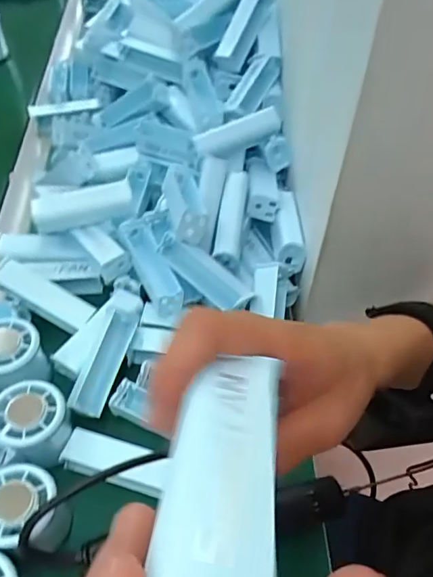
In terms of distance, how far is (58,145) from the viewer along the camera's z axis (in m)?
0.639

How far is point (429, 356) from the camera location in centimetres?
27.0

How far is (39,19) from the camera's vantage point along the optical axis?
1245mm

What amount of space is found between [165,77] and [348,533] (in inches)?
22.75

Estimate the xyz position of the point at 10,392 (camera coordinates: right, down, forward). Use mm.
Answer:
(-164, 85, 378)

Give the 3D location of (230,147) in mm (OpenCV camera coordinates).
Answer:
(16, -151, 571)

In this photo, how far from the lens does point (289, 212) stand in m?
0.552

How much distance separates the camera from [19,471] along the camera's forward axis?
33.6 cm

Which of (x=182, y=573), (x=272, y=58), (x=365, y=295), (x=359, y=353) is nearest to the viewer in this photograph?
(x=182, y=573)

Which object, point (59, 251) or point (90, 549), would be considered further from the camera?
point (59, 251)

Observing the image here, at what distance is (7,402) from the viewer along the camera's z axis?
1.234 ft

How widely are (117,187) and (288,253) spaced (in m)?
0.192

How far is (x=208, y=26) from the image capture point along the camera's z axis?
2.188 feet

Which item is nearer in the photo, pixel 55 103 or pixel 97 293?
pixel 97 293

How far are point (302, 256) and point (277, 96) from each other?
0.253m

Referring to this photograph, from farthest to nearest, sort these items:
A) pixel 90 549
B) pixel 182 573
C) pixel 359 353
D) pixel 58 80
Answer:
pixel 58 80 > pixel 90 549 > pixel 359 353 > pixel 182 573

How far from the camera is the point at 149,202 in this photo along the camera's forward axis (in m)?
0.599

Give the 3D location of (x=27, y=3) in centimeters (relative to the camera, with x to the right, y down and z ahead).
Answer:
(-42.1, -62.1, 120.2)

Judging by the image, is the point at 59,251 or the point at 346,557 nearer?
the point at 346,557

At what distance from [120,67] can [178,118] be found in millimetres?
120

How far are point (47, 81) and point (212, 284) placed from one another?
1.953 ft

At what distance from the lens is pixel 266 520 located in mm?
109

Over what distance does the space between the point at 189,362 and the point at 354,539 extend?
0.331 meters
